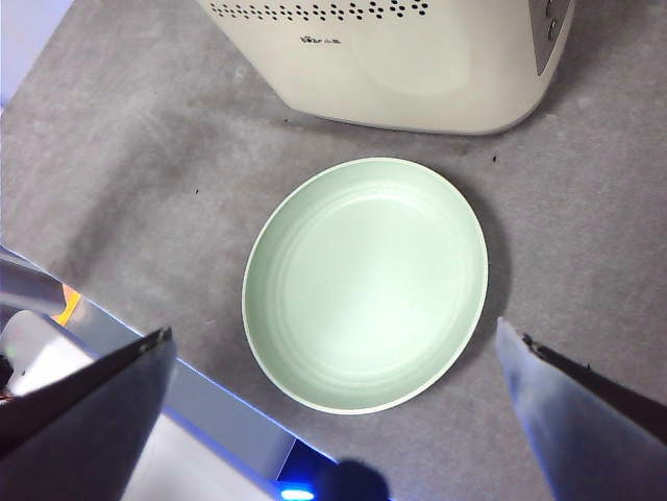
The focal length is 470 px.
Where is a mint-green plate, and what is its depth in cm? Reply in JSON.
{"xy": [365, 281], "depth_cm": 37.5}
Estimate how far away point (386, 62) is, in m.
0.312
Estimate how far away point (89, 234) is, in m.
0.552
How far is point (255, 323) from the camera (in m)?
0.387
